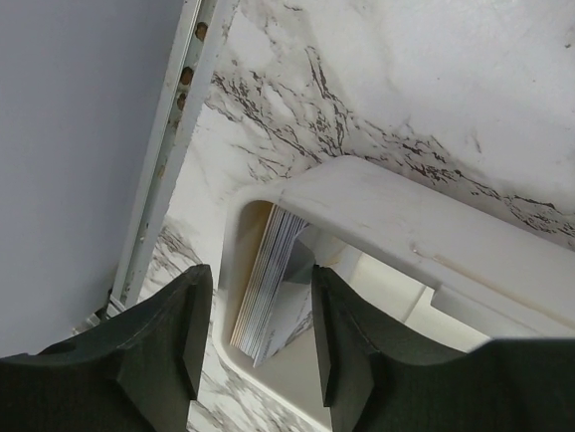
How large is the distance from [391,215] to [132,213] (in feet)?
0.792

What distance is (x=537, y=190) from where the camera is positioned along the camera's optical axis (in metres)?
0.136

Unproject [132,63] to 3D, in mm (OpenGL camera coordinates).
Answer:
(-88, 87, -221)

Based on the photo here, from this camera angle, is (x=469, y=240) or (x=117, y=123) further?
(x=117, y=123)

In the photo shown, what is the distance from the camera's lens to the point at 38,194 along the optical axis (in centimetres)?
23.4

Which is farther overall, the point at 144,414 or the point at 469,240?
the point at 469,240

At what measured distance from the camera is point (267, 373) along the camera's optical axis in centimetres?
16.8

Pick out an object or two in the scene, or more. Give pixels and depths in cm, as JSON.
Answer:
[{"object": "metal rail", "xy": [171, 131], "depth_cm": 24.4}, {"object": "white tray", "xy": [385, 202], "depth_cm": 12.8}]

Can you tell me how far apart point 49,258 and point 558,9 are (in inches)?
12.86

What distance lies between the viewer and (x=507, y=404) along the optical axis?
0.031 m

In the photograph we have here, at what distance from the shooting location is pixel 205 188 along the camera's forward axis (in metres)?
0.221

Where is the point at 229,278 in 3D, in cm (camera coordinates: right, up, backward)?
(-2.1, -2.2, -13.8)

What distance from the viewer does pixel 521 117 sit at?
0.424ft

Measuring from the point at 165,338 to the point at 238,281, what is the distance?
0.181 ft

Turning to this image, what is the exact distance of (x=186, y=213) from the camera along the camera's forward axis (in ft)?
0.786

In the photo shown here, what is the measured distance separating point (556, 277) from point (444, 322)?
0.215 ft

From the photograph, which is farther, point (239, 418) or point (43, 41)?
point (239, 418)

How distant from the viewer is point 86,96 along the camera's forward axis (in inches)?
8.33
